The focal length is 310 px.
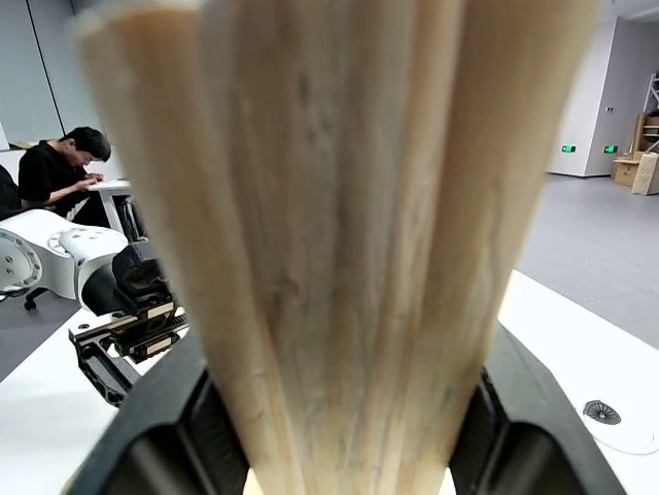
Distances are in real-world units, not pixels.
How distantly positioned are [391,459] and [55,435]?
0.329 meters

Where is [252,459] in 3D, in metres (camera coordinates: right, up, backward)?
(-0.019, -0.042, -0.067)

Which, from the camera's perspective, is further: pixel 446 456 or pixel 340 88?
pixel 446 456

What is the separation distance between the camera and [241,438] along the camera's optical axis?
0.064m

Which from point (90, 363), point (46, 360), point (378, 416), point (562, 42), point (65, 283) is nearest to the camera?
point (562, 42)

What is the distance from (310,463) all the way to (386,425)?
0.020m

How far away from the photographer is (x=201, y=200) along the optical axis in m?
0.042

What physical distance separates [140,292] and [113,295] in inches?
0.93

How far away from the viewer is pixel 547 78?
0.120 feet

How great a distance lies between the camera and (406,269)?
0.154 ft

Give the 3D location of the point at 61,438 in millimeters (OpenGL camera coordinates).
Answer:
(-230, -143, -253)

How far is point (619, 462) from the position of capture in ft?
0.689

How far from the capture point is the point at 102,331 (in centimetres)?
21.1

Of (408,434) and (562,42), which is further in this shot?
(408,434)

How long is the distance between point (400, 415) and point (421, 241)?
0.036 m

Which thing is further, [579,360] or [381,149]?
[579,360]

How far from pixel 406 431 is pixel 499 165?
0.051 m

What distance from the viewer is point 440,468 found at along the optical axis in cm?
6.8

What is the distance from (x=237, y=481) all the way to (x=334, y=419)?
0.087 ft

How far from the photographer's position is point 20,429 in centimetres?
26.4

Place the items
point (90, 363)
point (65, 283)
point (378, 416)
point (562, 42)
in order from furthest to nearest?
point (65, 283) → point (90, 363) → point (378, 416) → point (562, 42)

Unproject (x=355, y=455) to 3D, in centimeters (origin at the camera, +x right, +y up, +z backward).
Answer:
(0.3, -4.0, -6.6)

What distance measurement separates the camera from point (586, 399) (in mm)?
261
